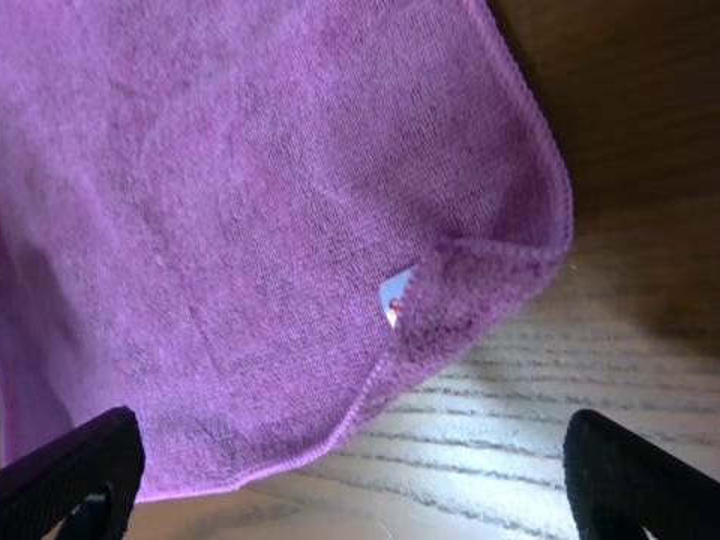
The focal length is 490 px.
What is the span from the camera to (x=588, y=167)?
11.9 centimetres

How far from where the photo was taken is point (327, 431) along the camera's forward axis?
0.16 meters

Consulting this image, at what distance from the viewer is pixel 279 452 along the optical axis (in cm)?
17.0

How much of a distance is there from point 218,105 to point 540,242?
0.384 feet

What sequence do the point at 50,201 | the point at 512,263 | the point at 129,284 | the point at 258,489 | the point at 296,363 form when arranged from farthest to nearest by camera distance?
the point at 50,201, the point at 129,284, the point at 258,489, the point at 296,363, the point at 512,263

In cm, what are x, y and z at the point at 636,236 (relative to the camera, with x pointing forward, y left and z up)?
(11.6, -6.5, 0.8)

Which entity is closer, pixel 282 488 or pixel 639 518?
pixel 639 518

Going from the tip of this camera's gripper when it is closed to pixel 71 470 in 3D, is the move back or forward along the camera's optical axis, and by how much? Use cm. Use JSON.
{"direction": "back", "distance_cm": 2.2}

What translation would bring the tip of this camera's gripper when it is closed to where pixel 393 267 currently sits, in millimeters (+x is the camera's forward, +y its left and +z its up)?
(50, -13, 35)

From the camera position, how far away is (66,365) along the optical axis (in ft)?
0.79

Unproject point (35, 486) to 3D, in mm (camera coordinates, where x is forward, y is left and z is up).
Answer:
(65, 45, -30)

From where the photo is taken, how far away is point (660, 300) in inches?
4.53

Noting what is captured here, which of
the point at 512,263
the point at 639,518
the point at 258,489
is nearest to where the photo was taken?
the point at 639,518

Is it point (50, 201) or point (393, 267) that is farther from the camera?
point (50, 201)

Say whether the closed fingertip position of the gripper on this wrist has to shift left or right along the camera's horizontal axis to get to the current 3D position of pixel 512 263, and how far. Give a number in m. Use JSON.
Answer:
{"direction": "right", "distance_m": 0.038}

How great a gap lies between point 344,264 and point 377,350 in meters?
0.03

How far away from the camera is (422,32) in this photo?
0.440ft

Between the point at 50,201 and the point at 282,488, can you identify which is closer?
the point at 282,488

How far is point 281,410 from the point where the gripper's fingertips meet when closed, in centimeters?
8.4

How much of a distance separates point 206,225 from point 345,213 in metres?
0.06

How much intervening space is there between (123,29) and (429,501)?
8.23 inches

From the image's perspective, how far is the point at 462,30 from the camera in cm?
12.8

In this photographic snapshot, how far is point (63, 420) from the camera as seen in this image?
24.5 centimetres

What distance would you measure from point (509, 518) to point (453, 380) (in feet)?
0.14

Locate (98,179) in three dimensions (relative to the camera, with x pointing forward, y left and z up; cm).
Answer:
(21.0, 11.5, 4.0)

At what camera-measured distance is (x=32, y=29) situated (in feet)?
0.73

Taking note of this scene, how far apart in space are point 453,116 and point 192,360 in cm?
13.7
